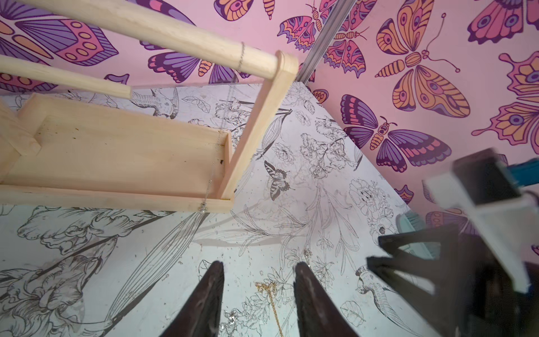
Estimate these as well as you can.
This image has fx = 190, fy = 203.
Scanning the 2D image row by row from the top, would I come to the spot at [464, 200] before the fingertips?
yes

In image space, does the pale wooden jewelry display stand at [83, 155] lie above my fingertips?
yes

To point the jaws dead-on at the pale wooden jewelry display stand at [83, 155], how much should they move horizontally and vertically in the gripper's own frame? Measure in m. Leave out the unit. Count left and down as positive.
(0.273, 0.031)

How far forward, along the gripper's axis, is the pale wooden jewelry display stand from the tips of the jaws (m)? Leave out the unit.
0.204

